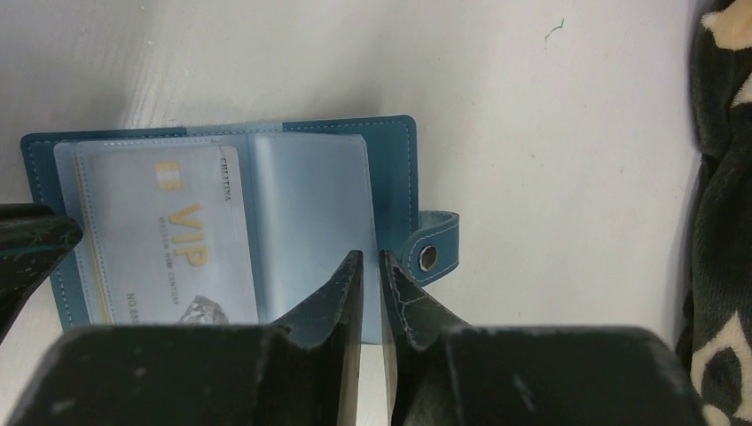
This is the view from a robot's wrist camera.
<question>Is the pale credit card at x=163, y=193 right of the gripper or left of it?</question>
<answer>left</answer>
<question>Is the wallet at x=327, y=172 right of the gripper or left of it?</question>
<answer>left</answer>
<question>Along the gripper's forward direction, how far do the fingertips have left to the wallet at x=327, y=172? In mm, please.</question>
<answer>33 mm</answer>
